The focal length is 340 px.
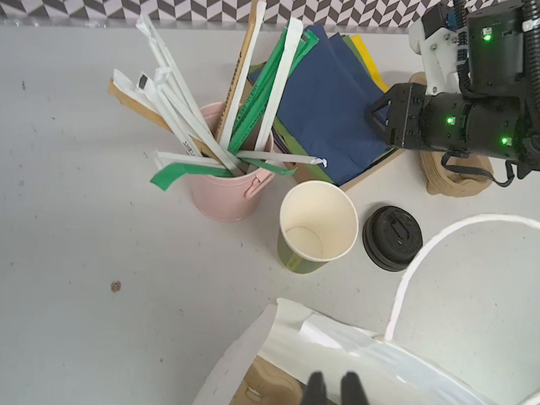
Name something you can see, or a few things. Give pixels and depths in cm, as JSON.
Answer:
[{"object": "pink straw cup", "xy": [225, 192], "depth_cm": 40.1}]

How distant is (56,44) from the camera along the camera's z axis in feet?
1.732

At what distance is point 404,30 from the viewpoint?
0.709 meters

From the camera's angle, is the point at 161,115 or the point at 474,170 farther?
the point at 474,170

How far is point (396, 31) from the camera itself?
708mm

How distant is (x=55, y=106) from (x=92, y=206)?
14.9cm

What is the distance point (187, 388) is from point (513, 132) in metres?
0.406

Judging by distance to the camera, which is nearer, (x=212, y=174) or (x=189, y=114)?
(x=189, y=114)

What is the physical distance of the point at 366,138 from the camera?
0.451m

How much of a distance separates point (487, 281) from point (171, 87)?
1.677 feet

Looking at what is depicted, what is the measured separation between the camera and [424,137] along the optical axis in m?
0.356

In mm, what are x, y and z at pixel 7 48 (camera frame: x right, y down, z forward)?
(-352, -199, 514)

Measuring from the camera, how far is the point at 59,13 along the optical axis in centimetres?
54.0

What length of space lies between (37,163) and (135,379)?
27.1cm

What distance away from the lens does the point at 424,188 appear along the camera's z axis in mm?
539

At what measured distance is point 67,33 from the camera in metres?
0.540

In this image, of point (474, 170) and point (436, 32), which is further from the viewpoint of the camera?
point (474, 170)

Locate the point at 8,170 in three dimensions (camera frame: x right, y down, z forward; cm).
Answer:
(-30.4, -3.6, 44.8)
